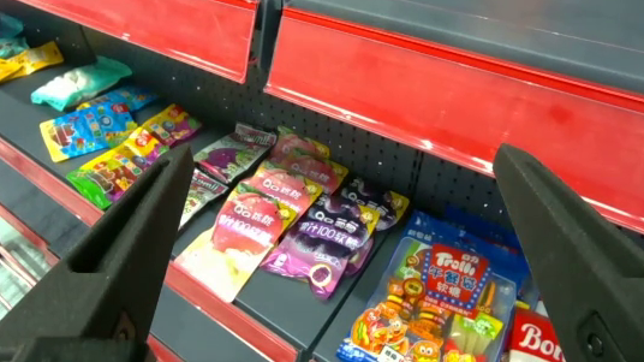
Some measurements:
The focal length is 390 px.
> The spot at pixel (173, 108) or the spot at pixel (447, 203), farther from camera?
spot at pixel (173, 108)
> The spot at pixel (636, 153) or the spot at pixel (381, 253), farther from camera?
spot at pixel (381, 253)
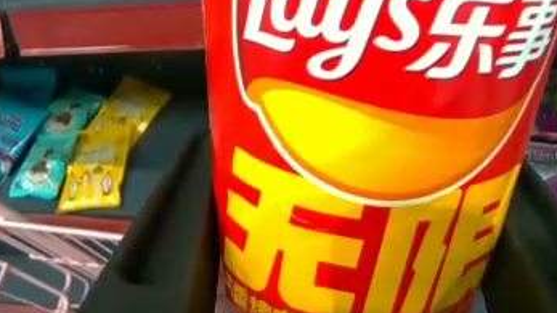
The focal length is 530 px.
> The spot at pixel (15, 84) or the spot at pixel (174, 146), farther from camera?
spot at pixel (15, 84)
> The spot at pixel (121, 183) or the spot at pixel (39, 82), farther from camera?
spot at pixel (39, 82)
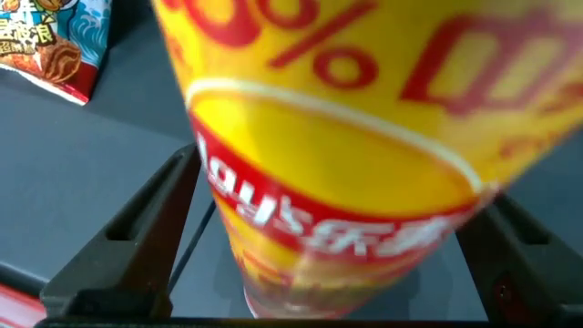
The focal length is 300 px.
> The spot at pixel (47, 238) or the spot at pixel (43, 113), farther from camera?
spot at pixel (43, 113)
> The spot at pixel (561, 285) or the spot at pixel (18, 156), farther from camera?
spot at pixel (18, 156)
